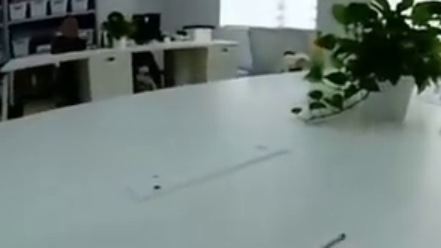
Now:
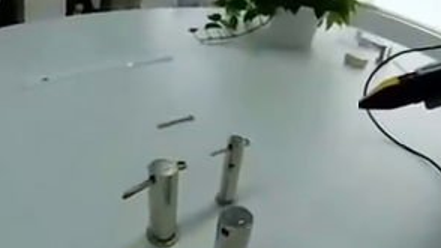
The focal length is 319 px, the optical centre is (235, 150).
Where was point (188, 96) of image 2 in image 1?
[325, 205]
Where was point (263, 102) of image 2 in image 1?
[397, 202]
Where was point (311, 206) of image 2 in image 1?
out of view
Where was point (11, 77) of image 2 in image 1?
[110, 179]
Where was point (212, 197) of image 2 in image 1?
out of view
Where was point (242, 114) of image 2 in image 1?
[385, 223]
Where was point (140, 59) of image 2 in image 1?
[252, 152]
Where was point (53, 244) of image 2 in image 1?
out of view
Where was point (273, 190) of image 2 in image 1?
out of view
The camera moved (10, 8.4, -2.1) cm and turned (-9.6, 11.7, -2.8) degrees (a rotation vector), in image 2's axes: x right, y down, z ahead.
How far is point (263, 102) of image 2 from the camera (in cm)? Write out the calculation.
In image 1: (397, 202)
Lens distortion: too large to triangulate
Depth by eye ≈ 48.1 cm
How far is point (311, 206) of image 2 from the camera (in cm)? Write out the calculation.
In image 1: out of view, so can't triangulate
Depth by eye ≈ 28.9 cm
